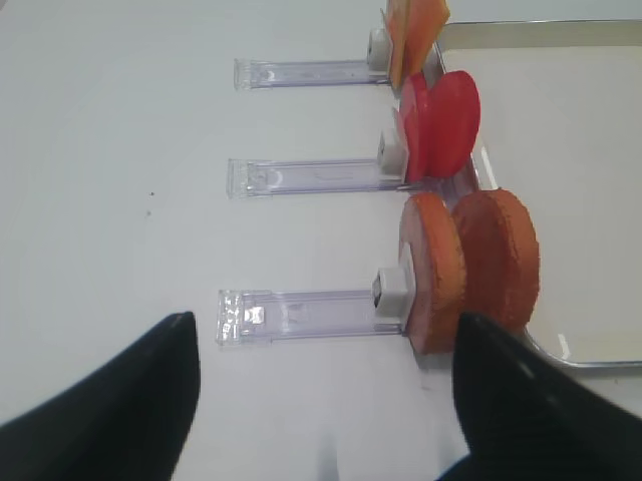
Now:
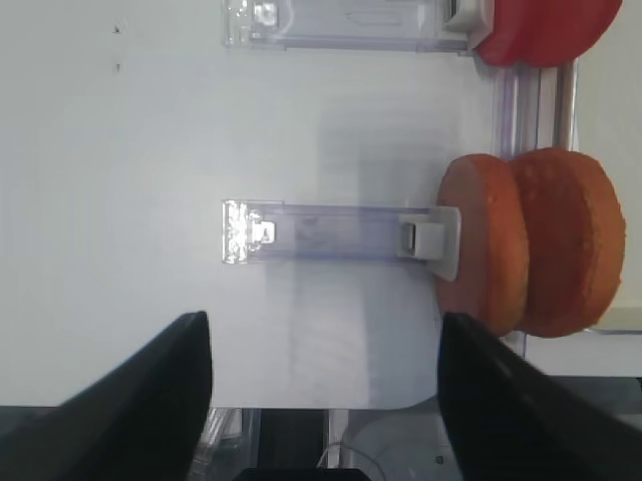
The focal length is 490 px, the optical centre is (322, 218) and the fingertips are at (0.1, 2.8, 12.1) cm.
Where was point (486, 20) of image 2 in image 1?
[404, 147]
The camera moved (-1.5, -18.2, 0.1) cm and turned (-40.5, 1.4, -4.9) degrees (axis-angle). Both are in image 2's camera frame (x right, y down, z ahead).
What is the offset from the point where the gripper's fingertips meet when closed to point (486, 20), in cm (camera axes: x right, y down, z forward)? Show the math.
In image 1: (404, 147)
Lens distortion: small
Without the rotation = (404, 147) rotated by (40.5, -1.4, 4.9) degrees = (457, -325)
Shift in y = -325 - 20 = -345 px
Pixels from centre = -325 - 218 = -543 px
Depth = (focal length * move down - pixels from centre * move ahead) / shift = (490 * (-18.2) - (-543) * 0.1) / (-345) = (-8918 - (-54.3)) / (-345) = -8863.7 / (-345) = 25.7 cm
Right of the camera = (x - centre x) * depth / focal length = (486 - 322) * 25.7 / 490 = 8.6 cm
Down from the camera = (y - centre y) * depth / focal length = (20 - 218) * 25.7 / 490 = -10.4 cm
From the fingertips = (right, down, depth) - fingertips = (8.6, -10.4, 25.7) - (0.1, 2.8, 12.1) = (8.5, -13.2, 13.6) cm
Between the fingers? no
